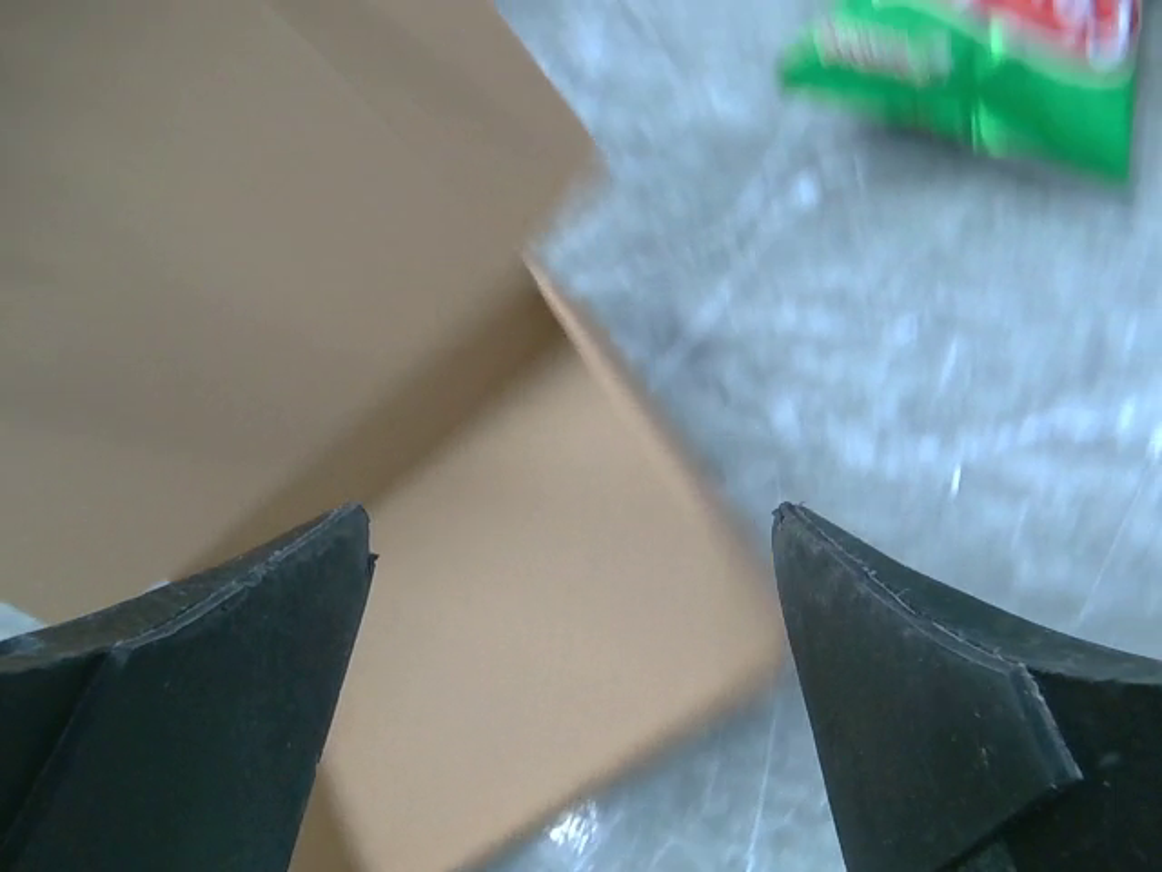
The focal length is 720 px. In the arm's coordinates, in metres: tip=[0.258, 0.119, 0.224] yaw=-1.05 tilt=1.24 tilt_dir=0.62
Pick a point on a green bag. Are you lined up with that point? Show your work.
Green bag: pixel (1006, 77)
Where the gripper would land if lowered vertically: (698, 610)
Offset right in the image ≈ 0.160 m
Offset up in the image ≈ 0.238 m
Image right, in the arm's axes = (cos(yaw), sin(yaw)) = (cos(-1.05), sin(-1.05)) = (0.498, -0.867)
Image up, in the arm's axes = (-sin(yaw), cos(yaw)) = (0.867, 0.498)
Move = offset right × image right + offset up × image up = 0.160 × (0.498, -0.867) + 0.238 × (0.867, 0.498) = (0.286, -0.020) m
New position = tip + move = (0.258, 0.119) + (0.286, -0.020) = (0.544, 0.099) m
Distance to move = √(0.286² + (-0.020)²) = 0.287 m
Lined up (within 0.02 m)? 0.287 ≥ 0.02, so no
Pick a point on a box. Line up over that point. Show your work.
Box: pixel (276, 313)
Where the gripper would land if lowered vertically: (698, 610)
Offset right in the image ≈ -0.158 m
Offset up in the image ≈ 0.116 m
Image right, in the arm's axes = (cos(yaw), sin(yaw)) = (cos(-1.05), sin(-1.05)) = (0.498, -0.867)
Image up, in the arm's axes = (-sin(yaw), cos(yaw)) = (0.867, 0.498)
Move = offset right × image right + offset up × image up = -0.158 × (0.498, -0.867) + 0.116 × (0.867, 0.498) = (0.022, 0.195) m
New position = tip + move = (0.258, 0.119) + (0.022, 0.195) = (0.280, 0.314) m
Distance to move = √(0.022² + 0.195²) = 0.196 m
Lined up to begin with (within 0.02 m)? 0.196 ≥ 0.02, so no
